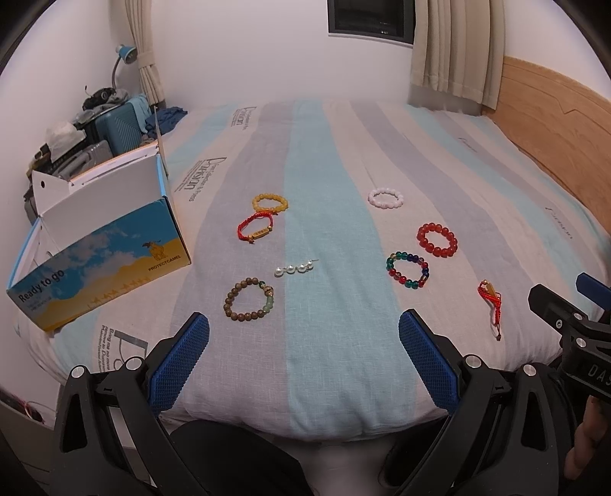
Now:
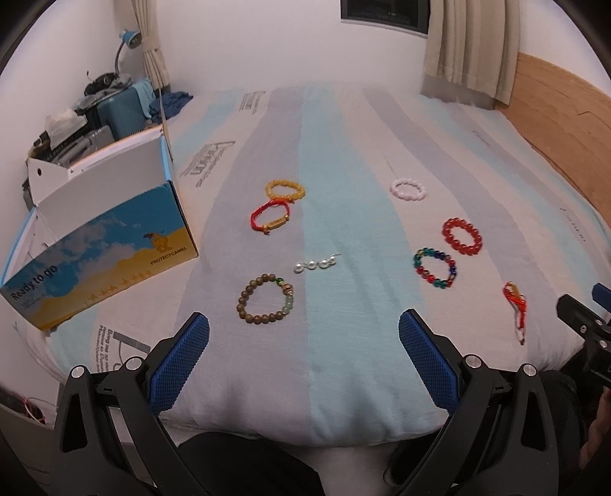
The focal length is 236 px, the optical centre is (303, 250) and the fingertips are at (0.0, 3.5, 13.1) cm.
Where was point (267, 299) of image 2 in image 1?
[251, 299]
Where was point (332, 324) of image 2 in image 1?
[308, 322]
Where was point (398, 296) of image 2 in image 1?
[371, 296]
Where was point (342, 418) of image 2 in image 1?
[318, 407]
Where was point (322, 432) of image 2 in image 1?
[300, 420]
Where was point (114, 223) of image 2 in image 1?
[116, 233]
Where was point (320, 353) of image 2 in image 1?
[297, 348]
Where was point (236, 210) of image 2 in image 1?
[225, 222]
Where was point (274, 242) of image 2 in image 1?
[258, 250]
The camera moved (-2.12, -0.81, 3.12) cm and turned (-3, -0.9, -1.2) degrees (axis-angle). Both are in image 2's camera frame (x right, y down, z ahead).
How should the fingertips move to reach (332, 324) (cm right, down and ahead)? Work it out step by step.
Match in image 1: (308, 322)
Lens distortion: small
Without the rotation = (308, 322) rotated by (3, 0.9, 1.2) degrees = (310, 309)
Shift in x = 310 - 332 = -22 px
Pixels from centre = 310 - 303 = 7 px
Depth = (focal length * move right - pixels from centre * move ahead) / shift = (236 * (-2.12) - 7 * 3.12) / (-22) = (-500.32 - 21.84) / (-22) = -522.16 / (-22) = 23.7 cm
Right of the camera ≈ 3.1 cm
Down from the camera ≈ 7.8 cm
Offset = (right, down, depth) - fingertips = (3.1, 7.8, 23.7) - (0.0, 3.5, 13.1) = (3.1, 4.3, 10.6) cm
Would closing now pinch that exact spot? no
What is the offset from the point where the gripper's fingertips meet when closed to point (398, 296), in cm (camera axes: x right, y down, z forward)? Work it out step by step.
Match in image 1: (371, 296)
Lens distortion: too large to triangulate
Depth by eye ≈ 25.3 cm
Right of the camera ≈ 11.0 cm
Down from the camera ≈ 5.3 cm
Offset = (right, down, depth) - fingertips = (11.0, 5.3, 25.3) - (0.0, 3.5, 13.1) = (11.0, 1.8, 12.2) cm
Would closing now pinch that exact spot? no
